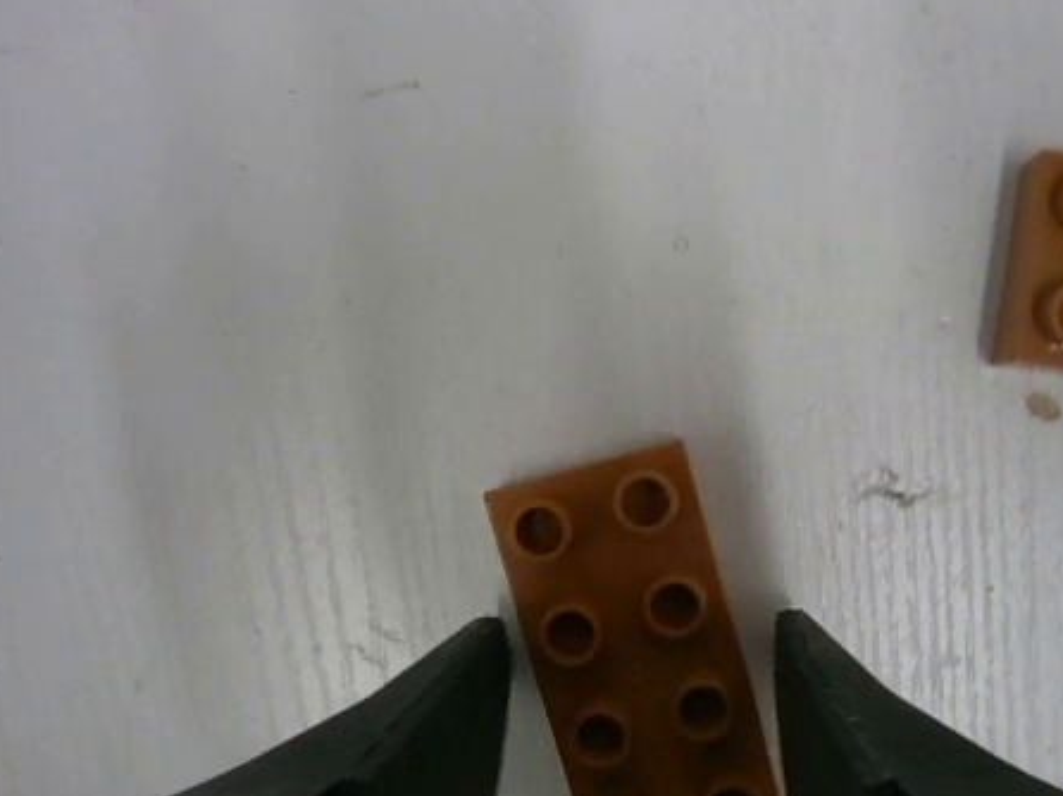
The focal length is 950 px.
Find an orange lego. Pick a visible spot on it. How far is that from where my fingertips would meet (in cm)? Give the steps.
Where the fingertips would meet: pixel (641, 636), depth: about 14.9 cm
Orange lego: pixel (625, 620), depth: about 14.5 cm
Ahead = object depth - fingertip depth = 14.5 - 14.9 = -0.4 cm
Right of the fingertips: about -0.2 cm
Down from the fingertips: about -0.3 cm
Straight-line distance = sqrt(ahead^2 + right^2 + down^2) = sqrt((-0.4)^2 + (-0.2)^2 + (-0.3)^2) = 0.5 cm
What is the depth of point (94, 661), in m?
0.153
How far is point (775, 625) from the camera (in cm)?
14.0
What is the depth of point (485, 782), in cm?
12.8
